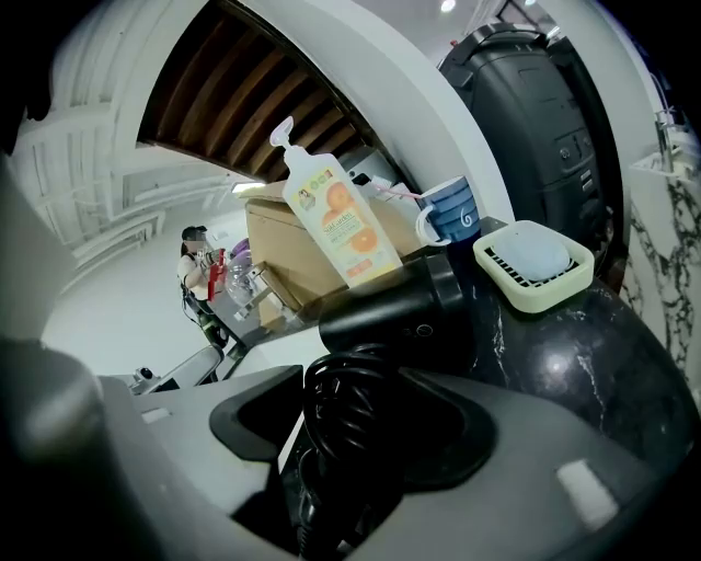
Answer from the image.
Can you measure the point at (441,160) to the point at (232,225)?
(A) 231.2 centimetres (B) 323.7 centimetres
B
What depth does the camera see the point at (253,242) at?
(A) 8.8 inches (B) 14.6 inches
B
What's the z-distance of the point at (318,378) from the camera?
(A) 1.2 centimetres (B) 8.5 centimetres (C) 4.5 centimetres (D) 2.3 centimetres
B
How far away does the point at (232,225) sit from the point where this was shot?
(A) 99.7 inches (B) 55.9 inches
A
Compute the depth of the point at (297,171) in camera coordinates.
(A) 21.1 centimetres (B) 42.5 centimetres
A
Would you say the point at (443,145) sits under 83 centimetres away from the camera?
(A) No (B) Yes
B
